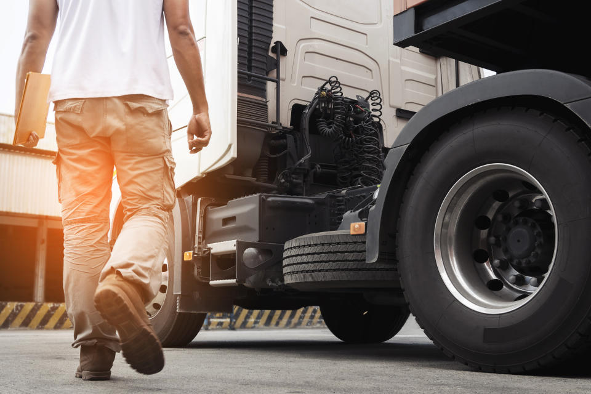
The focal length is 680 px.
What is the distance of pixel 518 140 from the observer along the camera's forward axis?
8.57 feet

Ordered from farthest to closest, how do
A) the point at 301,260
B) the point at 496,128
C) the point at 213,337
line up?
1. the point at 213,337
2. the point at 301,260
3. the point at 496,128

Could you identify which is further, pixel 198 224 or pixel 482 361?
pixel 198 224

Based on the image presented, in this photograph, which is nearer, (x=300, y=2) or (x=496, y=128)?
(x=496, y=128)

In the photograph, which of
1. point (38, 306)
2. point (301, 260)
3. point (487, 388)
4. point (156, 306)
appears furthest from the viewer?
point (38, 306)

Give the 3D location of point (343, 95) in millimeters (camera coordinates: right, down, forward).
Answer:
(343, -732, 4867)

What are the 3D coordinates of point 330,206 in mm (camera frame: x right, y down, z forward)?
(223, 60, 4266)

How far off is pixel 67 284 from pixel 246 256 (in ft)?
5.35

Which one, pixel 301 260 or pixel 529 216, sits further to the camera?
pixel 301 260

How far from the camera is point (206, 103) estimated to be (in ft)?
9.09

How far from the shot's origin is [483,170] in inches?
108

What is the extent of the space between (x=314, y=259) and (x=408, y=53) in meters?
2.54

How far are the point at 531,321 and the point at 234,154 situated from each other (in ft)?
7.54

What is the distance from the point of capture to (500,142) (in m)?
2.67

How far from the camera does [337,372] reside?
285 cm

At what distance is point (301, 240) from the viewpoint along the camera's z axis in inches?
142

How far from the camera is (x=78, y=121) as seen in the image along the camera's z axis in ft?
8.24

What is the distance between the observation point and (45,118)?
101 inches

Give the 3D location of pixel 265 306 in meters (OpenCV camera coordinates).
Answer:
(-0.24, 0.88, 5.42)

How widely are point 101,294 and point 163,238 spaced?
1.40 feet

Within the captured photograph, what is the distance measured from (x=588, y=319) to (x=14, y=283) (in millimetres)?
23546

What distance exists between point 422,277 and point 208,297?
2.15 meters

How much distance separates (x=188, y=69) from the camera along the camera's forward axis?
8.90 ft
